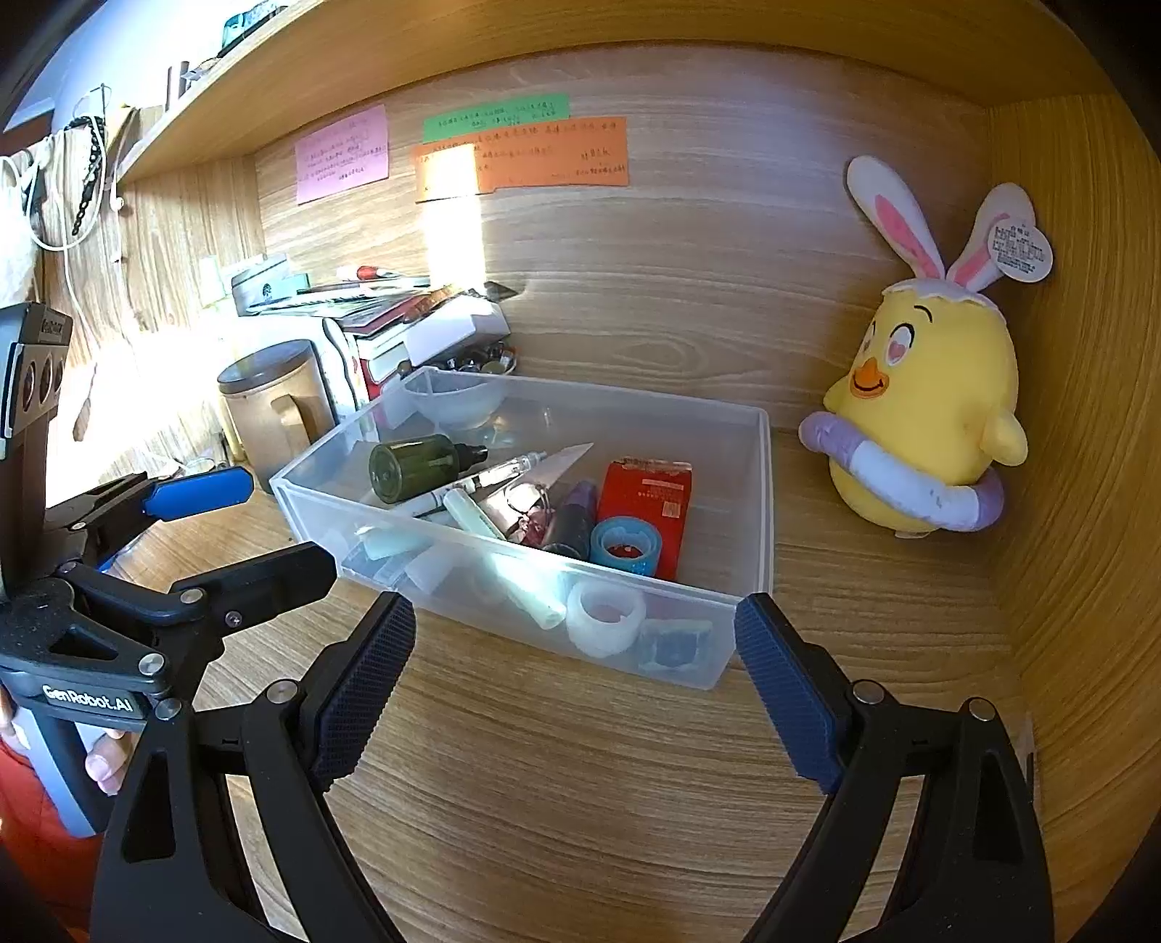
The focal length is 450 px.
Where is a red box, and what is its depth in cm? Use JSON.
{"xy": [646, 489], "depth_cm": 27.7}
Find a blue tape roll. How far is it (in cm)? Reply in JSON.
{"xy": [614, 532], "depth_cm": 24.8}
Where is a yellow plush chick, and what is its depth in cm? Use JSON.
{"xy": [913, 430], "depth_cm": 20.3}
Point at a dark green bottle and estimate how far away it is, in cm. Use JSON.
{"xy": [405, 469], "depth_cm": 27.0}
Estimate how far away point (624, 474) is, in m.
0.288
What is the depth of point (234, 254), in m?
0.385
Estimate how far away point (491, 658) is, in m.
0.214
